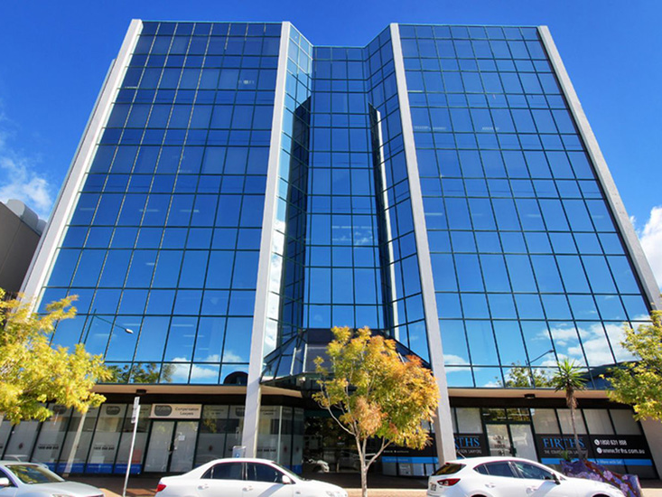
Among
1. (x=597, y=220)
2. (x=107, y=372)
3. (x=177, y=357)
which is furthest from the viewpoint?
(x=597, y=220)

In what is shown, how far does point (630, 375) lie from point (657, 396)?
64.1 inches

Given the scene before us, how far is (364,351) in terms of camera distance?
1417 centimetres

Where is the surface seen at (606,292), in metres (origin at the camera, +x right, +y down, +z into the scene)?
(14.97, 2.38, 20.35)

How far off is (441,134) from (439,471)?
20803 mm

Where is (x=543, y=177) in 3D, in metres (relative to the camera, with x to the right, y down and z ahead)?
(13.58, -4.54, 23.89)

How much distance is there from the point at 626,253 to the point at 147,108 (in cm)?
3206

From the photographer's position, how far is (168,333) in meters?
18.9

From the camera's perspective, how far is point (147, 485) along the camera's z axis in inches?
625

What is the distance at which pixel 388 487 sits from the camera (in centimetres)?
1628

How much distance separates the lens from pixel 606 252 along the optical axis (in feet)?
70.3

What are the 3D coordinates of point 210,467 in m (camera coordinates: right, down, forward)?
(-3.08, 5.61, 9.38)

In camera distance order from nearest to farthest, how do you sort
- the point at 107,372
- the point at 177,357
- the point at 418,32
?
the point at 107,372
the point at 177,357
the point at 418,32

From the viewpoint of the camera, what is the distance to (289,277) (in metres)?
22.3

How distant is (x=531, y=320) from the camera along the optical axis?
19.6 meters

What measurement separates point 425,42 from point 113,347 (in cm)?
3023

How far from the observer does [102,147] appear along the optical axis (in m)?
24.4

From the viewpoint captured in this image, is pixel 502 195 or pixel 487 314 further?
pixel 502 195

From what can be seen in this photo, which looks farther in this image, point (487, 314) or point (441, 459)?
point (487, 314)

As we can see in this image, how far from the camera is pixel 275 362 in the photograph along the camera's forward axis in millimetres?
18139

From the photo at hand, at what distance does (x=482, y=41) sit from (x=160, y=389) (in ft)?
109

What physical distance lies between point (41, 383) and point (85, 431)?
8.59 meters
